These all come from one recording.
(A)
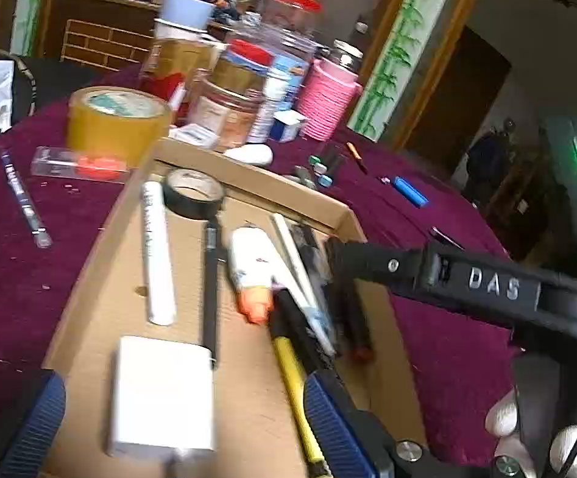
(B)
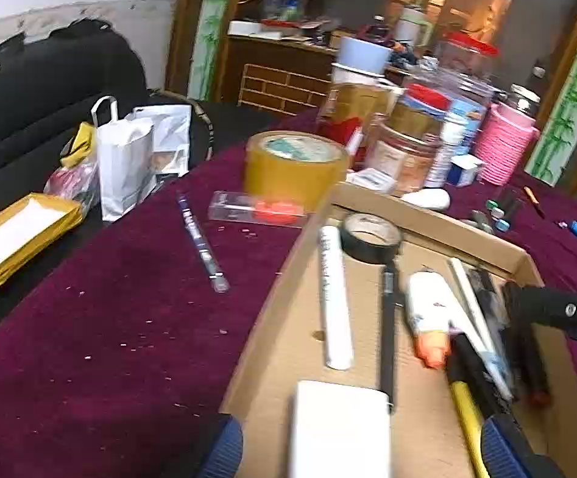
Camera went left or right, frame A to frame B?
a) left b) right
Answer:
a
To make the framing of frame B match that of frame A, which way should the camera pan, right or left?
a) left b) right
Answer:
b
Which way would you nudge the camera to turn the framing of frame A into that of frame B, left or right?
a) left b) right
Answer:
a
